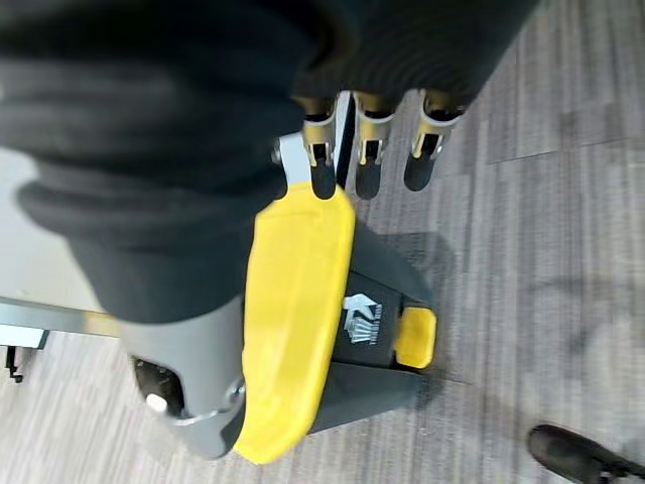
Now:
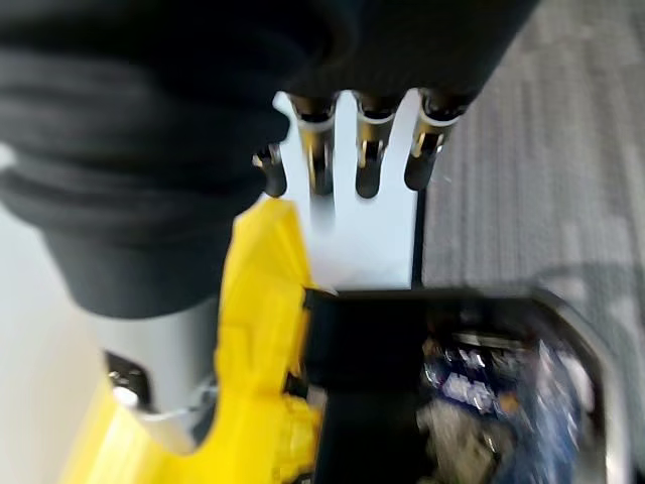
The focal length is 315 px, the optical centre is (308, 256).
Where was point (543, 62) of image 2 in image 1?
hidden
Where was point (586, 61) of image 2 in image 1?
hidden
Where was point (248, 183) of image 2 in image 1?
on the gripper
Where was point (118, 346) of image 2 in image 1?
on the gripper
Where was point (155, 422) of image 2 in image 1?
on the gripper
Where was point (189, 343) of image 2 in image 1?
on the gripper
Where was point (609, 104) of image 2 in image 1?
hidden
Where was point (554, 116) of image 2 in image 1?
hidden
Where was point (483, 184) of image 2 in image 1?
hidden
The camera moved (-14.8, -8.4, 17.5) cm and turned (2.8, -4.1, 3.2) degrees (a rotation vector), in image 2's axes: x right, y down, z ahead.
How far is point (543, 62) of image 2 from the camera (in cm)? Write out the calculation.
Match in image 1: hidden, so can't triangulate
Depth by eye ≈ 65.7 cm
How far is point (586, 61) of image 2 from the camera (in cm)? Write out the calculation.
Match in image 1: hidden, so can't triangulate
Depth by eye ≈ 60.4 cm
